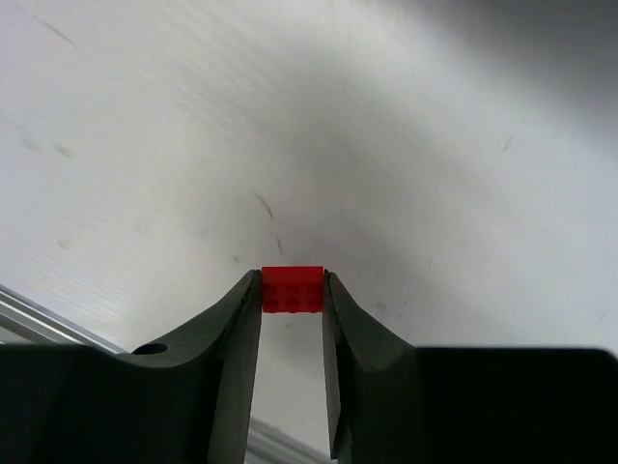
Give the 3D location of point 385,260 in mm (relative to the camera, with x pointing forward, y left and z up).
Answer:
(194, -39, -12)

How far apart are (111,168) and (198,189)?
4.3 cm

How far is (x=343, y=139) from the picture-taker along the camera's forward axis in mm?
167

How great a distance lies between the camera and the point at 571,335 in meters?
0.207

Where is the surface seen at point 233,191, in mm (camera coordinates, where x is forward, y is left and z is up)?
(183, 37, 22)

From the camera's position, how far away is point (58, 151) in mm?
181

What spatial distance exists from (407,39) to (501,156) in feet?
0.212

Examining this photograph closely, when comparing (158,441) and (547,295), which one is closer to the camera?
(158,441)

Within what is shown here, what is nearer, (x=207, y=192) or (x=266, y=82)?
(x=266, y=82)

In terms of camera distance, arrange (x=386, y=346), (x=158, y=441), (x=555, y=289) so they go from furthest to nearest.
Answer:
(x=555, y=289)
(x=386, y=346)
(x=158, y=441)

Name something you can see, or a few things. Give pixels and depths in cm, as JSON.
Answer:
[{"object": "small red brick", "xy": [293, 288], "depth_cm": 14.1}]

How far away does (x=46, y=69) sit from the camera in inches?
6.42

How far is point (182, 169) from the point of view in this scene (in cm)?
18.0

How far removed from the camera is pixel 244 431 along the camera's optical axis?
0.335 ft

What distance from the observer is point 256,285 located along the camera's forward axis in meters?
0.129

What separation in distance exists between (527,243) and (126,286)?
0.217 meters

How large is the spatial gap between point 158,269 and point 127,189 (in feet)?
0.155

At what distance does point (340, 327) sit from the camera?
0.089 meters
